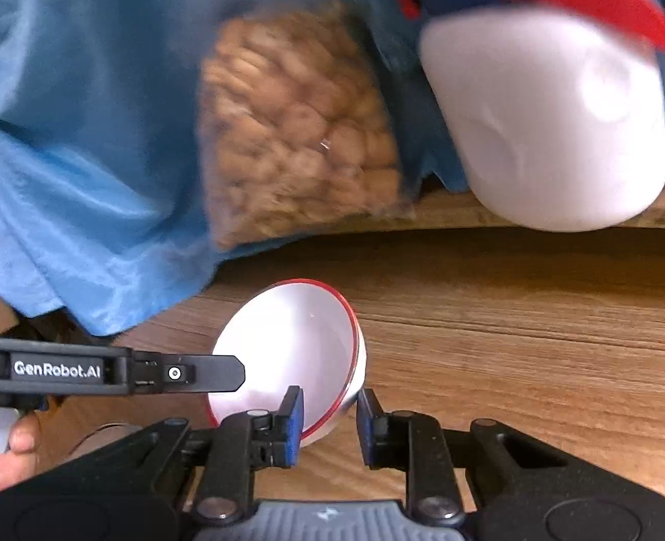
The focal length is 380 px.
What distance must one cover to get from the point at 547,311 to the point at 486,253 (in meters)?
0.077

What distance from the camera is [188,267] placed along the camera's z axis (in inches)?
16.63

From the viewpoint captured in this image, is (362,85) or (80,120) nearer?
(362,85)

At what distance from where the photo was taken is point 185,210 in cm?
43.4

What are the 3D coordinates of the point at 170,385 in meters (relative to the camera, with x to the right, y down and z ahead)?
(-0.071, 0.049, 0.150)

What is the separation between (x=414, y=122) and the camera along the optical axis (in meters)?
0.213

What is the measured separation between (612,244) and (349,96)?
19.6 centimetres

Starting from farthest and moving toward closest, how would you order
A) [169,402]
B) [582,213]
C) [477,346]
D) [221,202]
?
[169,402]
[221,202]
[477,346]
[582,213]

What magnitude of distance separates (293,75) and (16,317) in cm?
55.1

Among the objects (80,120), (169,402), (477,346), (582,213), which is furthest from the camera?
(80,120)

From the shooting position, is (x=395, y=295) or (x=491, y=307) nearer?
(x=491, y=307)

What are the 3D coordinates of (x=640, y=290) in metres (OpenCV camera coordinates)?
(0.181, 0.006, 0.168)

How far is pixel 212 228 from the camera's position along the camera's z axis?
0.282 m

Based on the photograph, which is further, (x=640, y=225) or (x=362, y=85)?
(x=362, y=85)

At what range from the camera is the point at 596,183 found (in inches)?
4.58

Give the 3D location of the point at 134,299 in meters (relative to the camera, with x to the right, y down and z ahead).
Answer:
(-0.267, 0.034, 0.459)

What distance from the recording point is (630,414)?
122 mm

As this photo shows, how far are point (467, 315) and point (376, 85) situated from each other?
0.152m

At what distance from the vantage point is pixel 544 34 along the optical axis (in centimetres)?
9.0

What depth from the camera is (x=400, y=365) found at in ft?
0.715

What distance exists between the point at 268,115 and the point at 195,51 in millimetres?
149

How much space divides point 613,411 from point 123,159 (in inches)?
18.71

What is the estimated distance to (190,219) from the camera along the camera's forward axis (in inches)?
16.87
